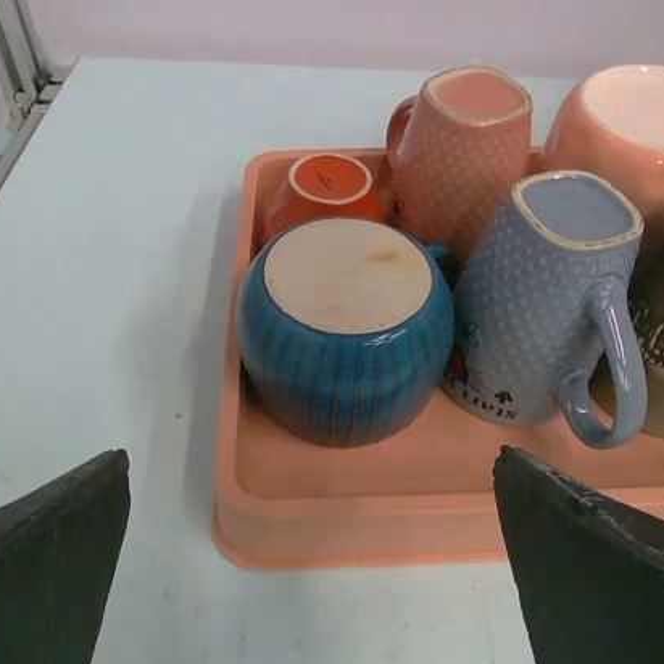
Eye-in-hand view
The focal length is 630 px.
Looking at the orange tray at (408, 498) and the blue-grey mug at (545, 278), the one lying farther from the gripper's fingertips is the blue-grey mug.
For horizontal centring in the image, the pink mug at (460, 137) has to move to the left.
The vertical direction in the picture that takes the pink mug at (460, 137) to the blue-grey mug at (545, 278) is down.
